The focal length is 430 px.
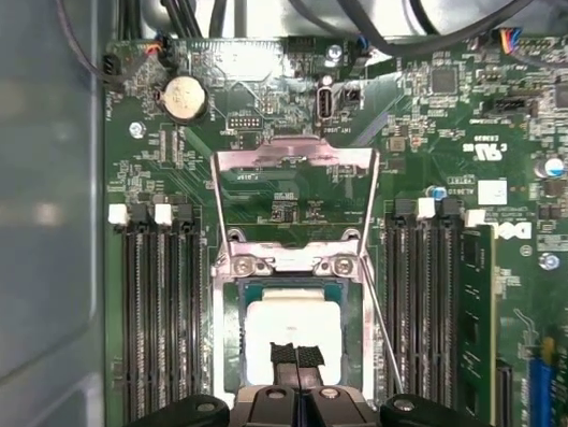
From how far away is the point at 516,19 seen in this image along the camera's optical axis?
214 millimetres

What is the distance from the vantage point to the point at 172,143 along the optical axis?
0.203 metres

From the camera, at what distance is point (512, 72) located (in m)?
0.203

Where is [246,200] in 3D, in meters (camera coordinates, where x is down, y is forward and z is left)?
(-0.006, 0.204, 0.018)

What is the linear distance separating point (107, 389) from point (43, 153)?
0.119 meters

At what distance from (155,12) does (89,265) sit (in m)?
0.133

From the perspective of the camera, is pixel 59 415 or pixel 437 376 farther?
pixel 437 376

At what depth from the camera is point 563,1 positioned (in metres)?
0.213

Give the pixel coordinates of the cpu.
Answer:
[292,339]

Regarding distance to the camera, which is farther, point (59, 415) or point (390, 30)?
point (390, 30)

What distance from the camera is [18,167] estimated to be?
0.464ft

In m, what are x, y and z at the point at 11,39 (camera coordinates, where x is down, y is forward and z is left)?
(-0.058, 0.136, 0.091)

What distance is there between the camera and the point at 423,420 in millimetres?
101

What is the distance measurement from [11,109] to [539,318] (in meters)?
0.239

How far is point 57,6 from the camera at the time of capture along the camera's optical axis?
0.159 m

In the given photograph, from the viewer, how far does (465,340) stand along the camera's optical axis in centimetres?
19.4

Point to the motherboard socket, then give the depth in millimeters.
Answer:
(232, 341), 204 millimeters

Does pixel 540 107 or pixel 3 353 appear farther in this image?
pixel 540 107

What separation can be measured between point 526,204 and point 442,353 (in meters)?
0.081
